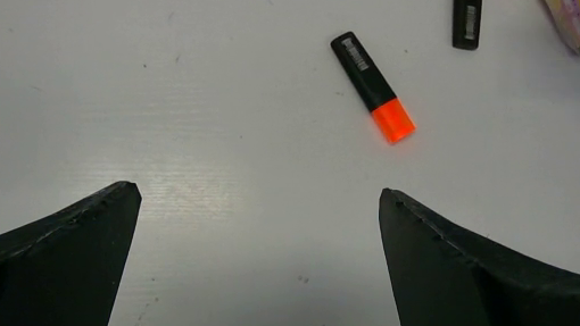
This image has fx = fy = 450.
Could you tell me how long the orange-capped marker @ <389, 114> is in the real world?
The object referred to as the orange-capped marker @ <389, 114> is roughly 10.3 cm long.
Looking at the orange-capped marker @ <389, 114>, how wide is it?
The width across the orange-capped marker @ <389, 114> works out to 2.5 cm.
